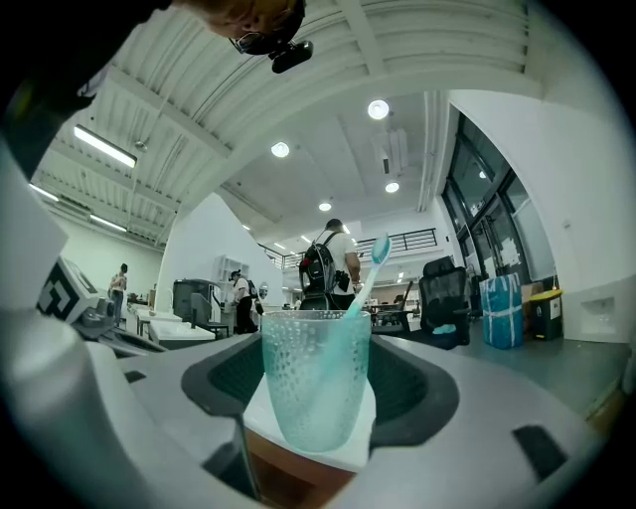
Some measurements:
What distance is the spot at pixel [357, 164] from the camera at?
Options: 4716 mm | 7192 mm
4716 mm
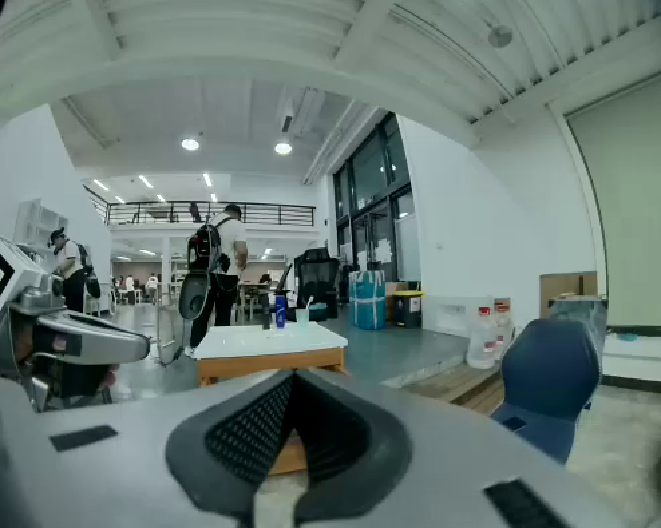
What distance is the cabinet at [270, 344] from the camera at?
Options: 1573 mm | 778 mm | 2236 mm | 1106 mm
778 mm
